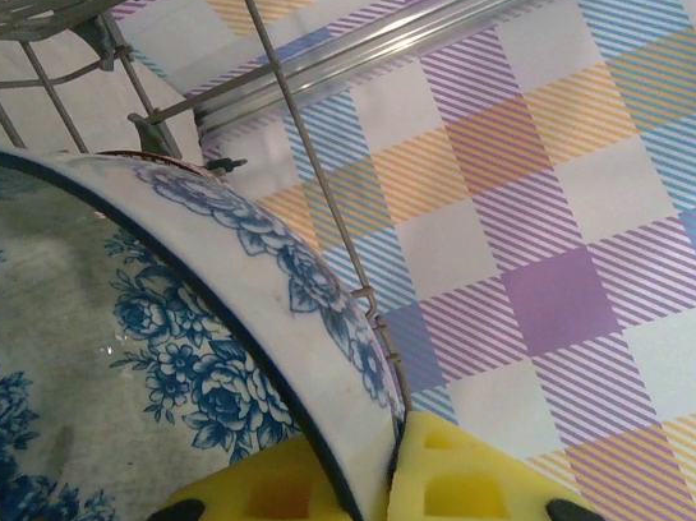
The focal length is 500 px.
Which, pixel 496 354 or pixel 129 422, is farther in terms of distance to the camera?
pixel 496 354

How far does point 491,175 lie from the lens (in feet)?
1.726

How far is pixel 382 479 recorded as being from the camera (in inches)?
2.70

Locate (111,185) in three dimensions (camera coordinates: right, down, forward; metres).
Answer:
(-0.030, -0.010, 0.065)

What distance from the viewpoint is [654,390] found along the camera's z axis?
450 mm

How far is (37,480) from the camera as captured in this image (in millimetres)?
128

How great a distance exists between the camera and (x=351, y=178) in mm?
571

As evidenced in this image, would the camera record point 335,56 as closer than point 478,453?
No

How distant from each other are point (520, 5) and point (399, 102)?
0.550 ft

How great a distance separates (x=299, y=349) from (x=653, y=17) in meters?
0.604

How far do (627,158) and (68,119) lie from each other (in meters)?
0.483

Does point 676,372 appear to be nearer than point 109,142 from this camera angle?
No

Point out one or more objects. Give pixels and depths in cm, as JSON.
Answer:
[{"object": "blue-and-white bowl", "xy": [116, 335], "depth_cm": 13.0}]

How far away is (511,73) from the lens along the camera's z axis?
53.7 cm

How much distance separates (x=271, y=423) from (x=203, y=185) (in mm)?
70

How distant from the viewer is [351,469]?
0.062 m

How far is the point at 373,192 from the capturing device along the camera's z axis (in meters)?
0.561

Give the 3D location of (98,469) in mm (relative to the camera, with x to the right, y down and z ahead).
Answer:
(-66, 55, 133)
